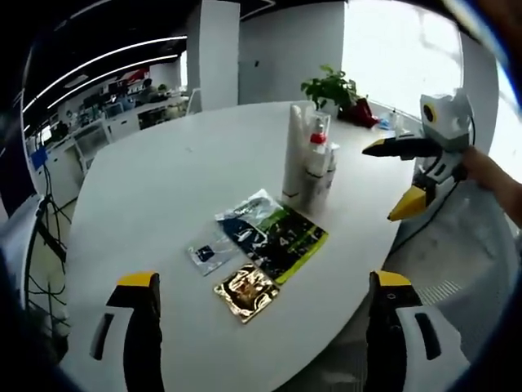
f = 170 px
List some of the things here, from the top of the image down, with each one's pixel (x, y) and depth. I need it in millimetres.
green potted plant: [332, 91], 830 mm
white bottle: [396, 120], 1065 mm
white bottle: [299, 126], 221 mm
white bottle: [333, 149], 245 mm
white bottle: [316, 159], 246 mm
clear bottle with red cap: [316, 160], 247 mm
small clear plastic packet: [211, 248], 244 mm
gold foil packet: [247, 291], 195 mm

